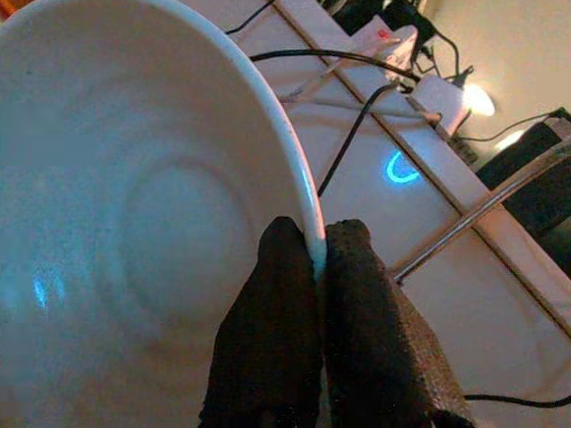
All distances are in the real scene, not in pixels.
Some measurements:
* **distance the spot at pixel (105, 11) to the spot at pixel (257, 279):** 8cm.
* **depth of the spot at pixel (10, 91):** 13cm.
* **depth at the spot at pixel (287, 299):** 7cm.
